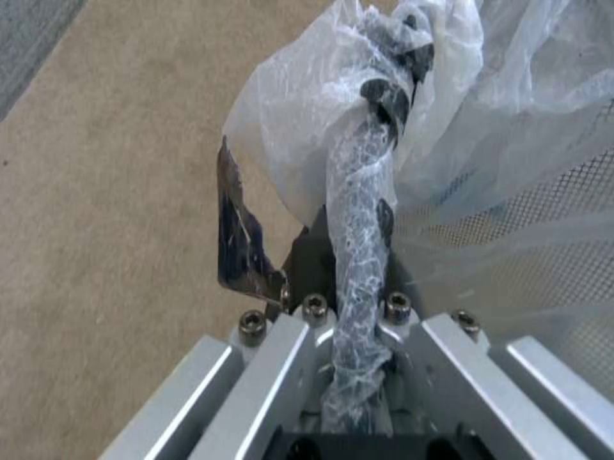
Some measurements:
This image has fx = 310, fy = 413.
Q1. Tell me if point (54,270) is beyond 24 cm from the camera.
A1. yes

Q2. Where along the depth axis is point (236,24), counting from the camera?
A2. 56.7 cm

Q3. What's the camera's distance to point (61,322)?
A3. 38.0 cm

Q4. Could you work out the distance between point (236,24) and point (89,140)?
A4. 28.7 cm

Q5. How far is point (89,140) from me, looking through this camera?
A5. 46.2 cm

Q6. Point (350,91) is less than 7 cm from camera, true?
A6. no

